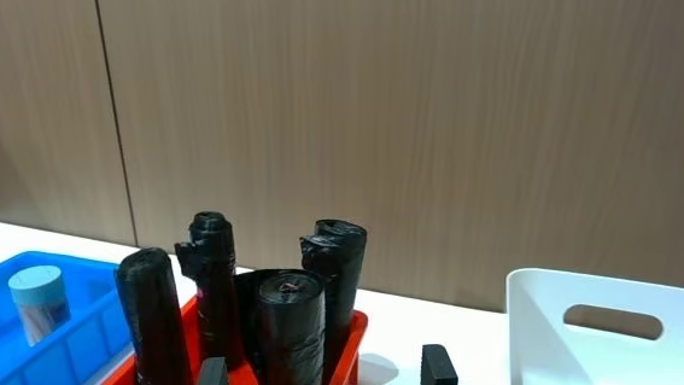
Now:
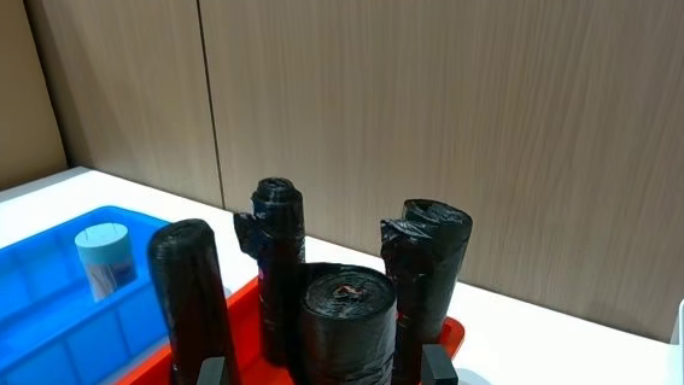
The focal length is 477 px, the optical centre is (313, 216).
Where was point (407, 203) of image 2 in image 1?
[317, 223]
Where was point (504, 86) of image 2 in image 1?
[378, 129]
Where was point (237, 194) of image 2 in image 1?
[150, 231]
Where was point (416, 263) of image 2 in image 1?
[329, 267]
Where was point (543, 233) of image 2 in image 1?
[417, 241]
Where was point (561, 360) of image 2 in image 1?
[439, 336]
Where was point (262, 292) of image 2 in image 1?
[201, 308]
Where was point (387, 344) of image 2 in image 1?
[321, 320]
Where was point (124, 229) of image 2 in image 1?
[57, 270]
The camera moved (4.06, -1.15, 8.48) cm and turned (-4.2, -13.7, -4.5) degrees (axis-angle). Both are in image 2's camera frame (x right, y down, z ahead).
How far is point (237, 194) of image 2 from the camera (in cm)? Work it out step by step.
Match in image 1: (150, 231)
Lens distortion: small
Without the rotation = (150, 231) rotated by (4.2, 13.7, 4.5) degrees = (270, 188)
Parallax in x = 270 - 237 = 33 px
Pixels from centre = 270 - 313 = -43 px
Depth = (focal length · move right - pixels from centre · move ahead) / parallax = (477 · 4.06 - (-43) · 8.48) / 33 = (1936.62 - (-364.64)) / 33 = 2301.26 / 33 = 69.7 cm
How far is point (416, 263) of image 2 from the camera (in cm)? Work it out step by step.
Match in image 1: (329, 267)
Lens distortion: small
Without the rotation = (329, 267) rotated by (4.2, 13.7, 4.5) degrees = (443, 239)
Parallax in x = 443 - 416 = 27 px
Pixels from centre = 443 - 313 = 130 px
Depth = (focal length · move right - pixels from centre · move ahead) / parallax = (477 · 4.06 - 130 · 8.48) / 27 = (1936.62 - 1102.4) / 27 = 834.22 / 27 = 30.9 cm
